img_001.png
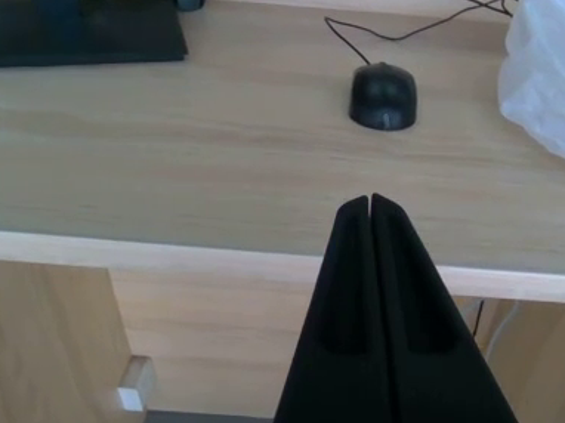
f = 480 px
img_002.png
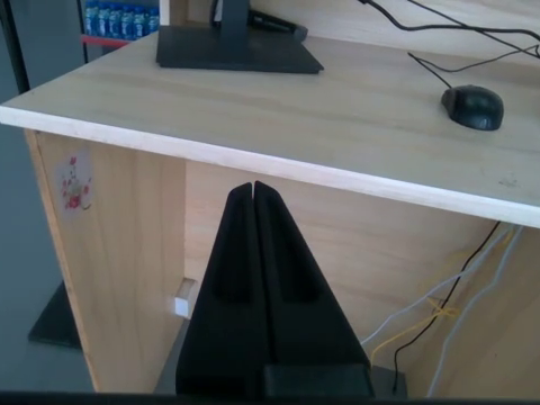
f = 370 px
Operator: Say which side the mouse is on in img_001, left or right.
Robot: Right.
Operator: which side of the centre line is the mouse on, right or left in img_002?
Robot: Right.
